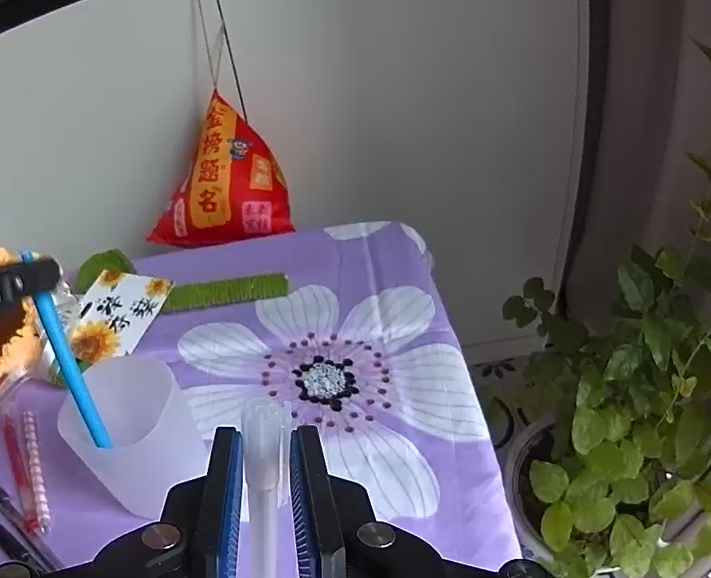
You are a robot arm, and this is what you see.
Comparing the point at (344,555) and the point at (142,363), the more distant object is the point at (142,363).
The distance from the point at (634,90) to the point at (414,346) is 59.4 centimetres.
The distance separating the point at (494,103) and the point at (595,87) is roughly 19.7 centimetres.
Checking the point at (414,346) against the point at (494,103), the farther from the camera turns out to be the point at (494,103).
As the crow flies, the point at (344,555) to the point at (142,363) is 23.3 centimetres.
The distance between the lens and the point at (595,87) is 69.6 centimetres.
